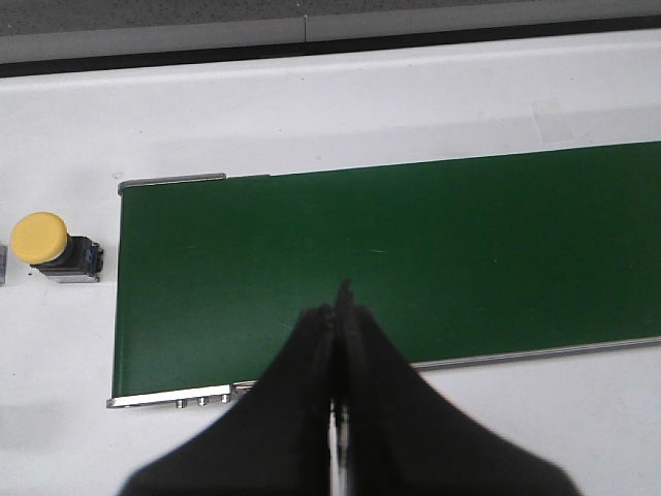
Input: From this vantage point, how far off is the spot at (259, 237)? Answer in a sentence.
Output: Its depth is about 36.7 cm.
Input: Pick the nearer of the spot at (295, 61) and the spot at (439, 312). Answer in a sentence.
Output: The closer one is the spot at (439, 312).
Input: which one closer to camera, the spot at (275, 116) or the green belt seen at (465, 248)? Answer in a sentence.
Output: The green belt seen at (465, 248) is closer.
